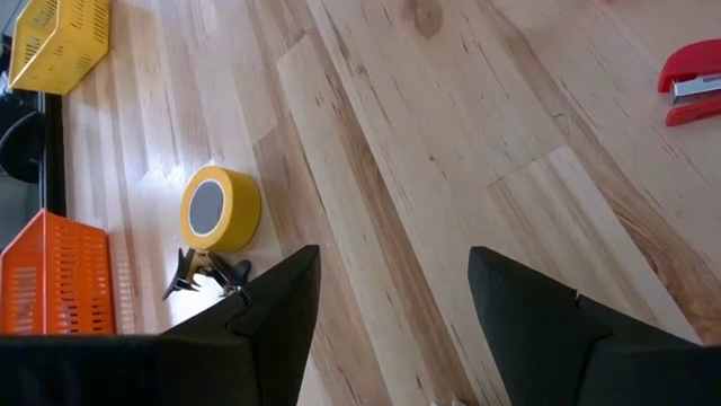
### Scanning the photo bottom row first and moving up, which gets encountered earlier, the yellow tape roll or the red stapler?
the yellow tape roll

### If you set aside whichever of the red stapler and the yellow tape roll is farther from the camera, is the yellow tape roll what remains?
no

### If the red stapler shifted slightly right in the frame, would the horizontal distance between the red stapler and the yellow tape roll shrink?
no

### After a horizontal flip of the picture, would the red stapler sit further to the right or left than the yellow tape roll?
left

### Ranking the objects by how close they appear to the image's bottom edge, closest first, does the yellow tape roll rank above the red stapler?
yes

